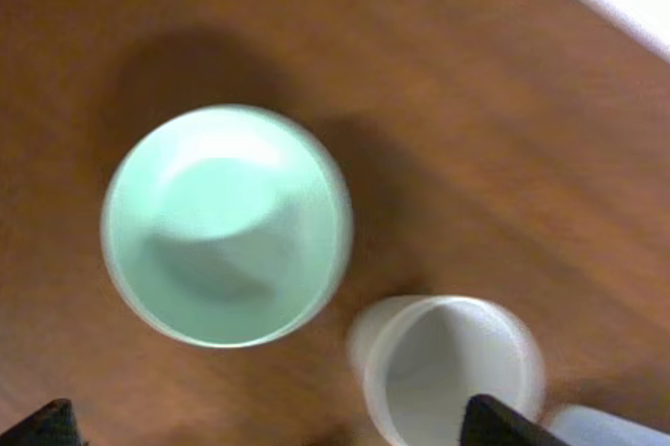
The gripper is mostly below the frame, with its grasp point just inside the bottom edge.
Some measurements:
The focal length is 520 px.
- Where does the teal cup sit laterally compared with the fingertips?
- left by 1.1 inches
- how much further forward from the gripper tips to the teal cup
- around 8.0 inches
